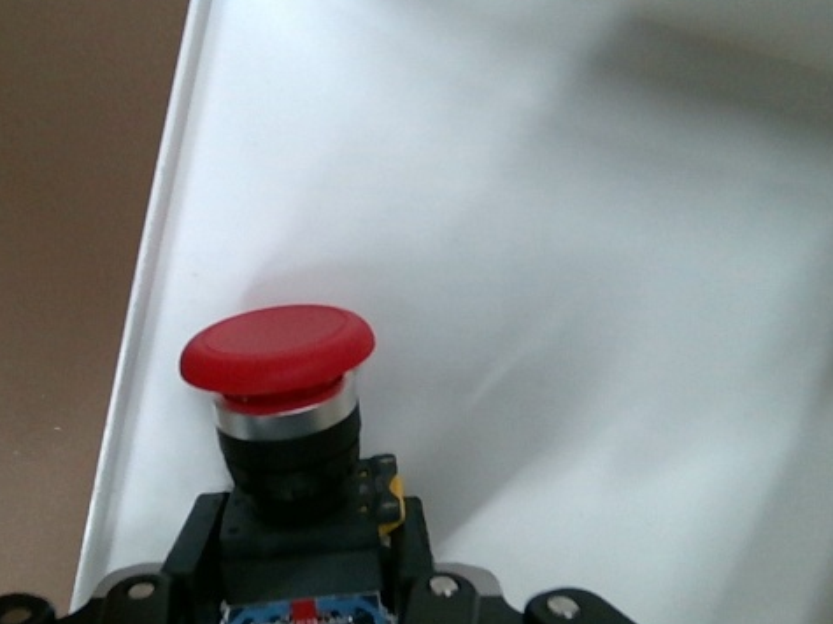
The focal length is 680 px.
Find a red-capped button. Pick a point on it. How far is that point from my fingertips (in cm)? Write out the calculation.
Where the fingertips would meet: at (308, 532), depth ≈ 16.4 cm
Red-capped button: at (281, 356), depth ≈ 12.9 cm
Ahead = object depth − fingertip depth = 12.9 − 16.4 = -3.5 cm
Right of the fingertips ≈ -0.3 cm
Down from the fingertips ≈ -4.6 cm
Total distance = √(ahead² + right² + down²) = √((-3.5)² + (-0.3)² + (-4.6)²) = 5.8 cm
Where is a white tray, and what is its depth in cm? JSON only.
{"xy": [565, 120], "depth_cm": 14.7}
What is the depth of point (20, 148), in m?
0.290
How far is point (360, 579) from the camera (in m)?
0.132
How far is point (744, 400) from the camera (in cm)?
16.2
